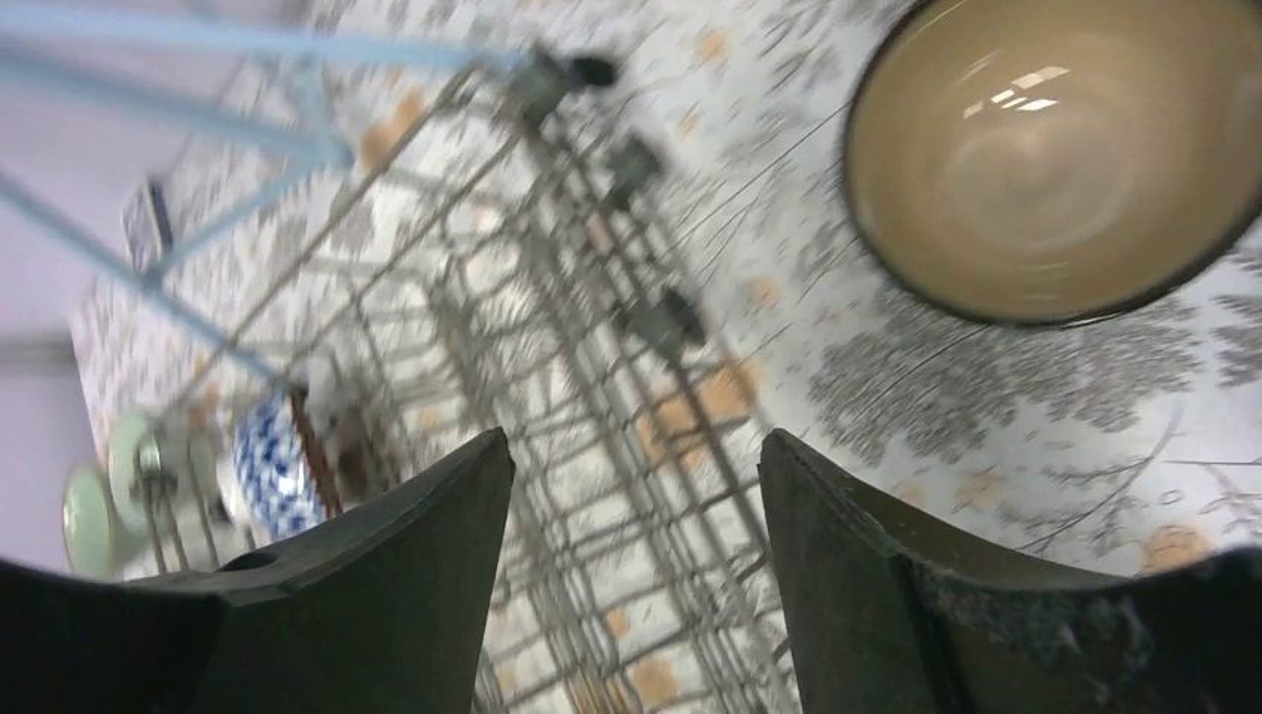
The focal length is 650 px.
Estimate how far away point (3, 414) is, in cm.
75.8
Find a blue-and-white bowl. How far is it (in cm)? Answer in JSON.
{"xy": [274, 472], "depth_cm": 39.2}
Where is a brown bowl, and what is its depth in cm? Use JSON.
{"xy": [1054, 137], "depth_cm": 24.4}
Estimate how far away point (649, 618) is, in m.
0.354
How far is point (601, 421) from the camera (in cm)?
36.9
